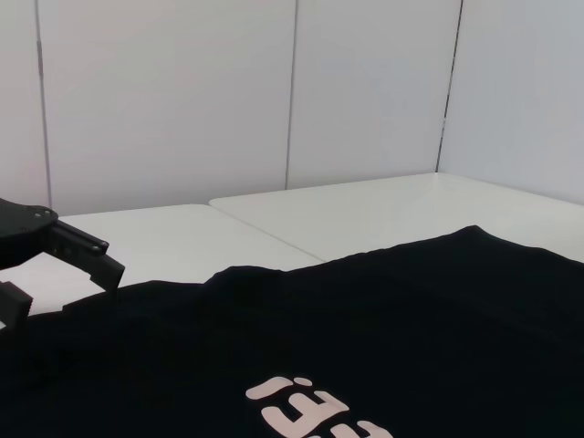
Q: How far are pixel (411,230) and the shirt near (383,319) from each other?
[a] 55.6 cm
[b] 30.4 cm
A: b
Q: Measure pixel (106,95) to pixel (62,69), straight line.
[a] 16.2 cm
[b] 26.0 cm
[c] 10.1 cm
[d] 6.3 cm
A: d
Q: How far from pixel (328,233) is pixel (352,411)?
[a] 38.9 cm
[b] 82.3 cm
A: a
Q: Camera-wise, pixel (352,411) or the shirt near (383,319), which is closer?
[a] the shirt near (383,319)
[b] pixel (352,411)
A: b
